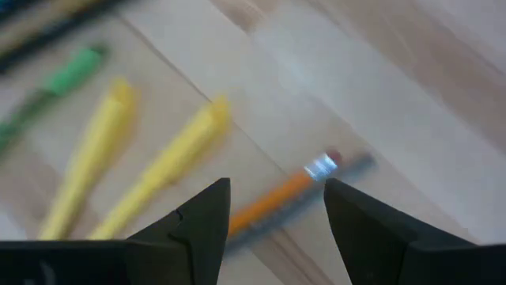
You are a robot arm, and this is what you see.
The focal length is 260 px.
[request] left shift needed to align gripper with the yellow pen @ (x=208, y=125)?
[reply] Yes.
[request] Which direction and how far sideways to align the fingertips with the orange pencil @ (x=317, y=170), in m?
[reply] right by 0.025
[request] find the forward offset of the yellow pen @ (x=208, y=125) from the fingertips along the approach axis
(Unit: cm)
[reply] 4.6
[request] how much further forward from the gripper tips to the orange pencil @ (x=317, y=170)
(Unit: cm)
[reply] 3.3
